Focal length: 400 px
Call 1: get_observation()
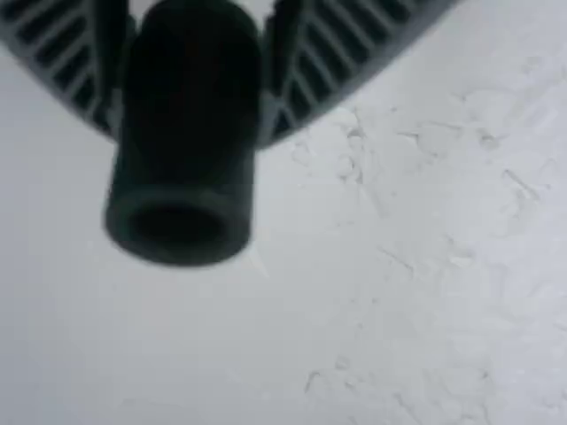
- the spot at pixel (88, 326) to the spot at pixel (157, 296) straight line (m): 0.05
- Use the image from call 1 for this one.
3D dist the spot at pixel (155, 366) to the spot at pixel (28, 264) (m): 0.10
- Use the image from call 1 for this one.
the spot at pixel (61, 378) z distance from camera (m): 0.25
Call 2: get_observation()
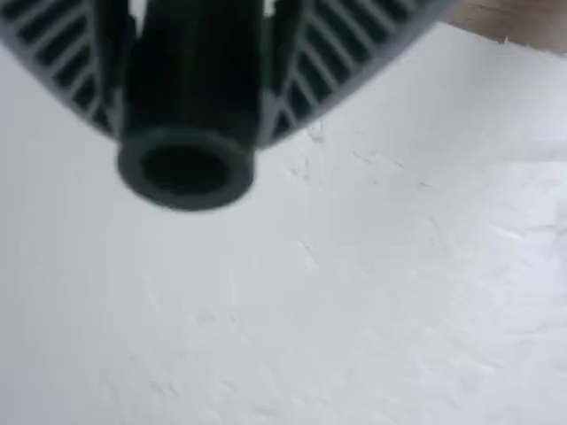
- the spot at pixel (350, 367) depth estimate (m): 0.28
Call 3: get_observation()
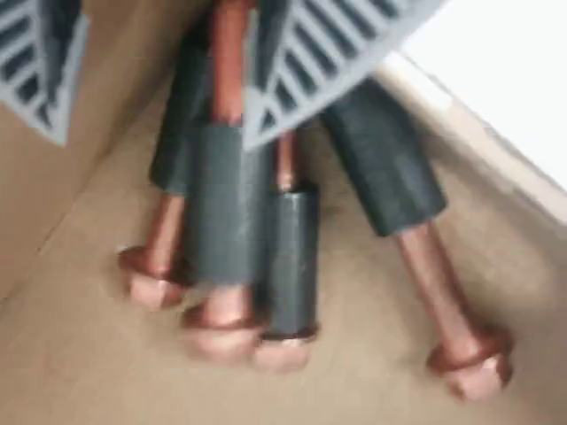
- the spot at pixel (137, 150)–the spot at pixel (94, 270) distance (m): 0.05
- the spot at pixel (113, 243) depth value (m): 0.16
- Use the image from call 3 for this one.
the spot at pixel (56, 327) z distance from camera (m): 0.16
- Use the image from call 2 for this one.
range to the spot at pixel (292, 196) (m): 0.28
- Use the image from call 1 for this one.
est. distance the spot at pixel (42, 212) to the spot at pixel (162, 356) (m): 0.12
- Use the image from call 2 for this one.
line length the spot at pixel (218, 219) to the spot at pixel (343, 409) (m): 0.15
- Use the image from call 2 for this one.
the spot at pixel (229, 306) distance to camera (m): 0.28
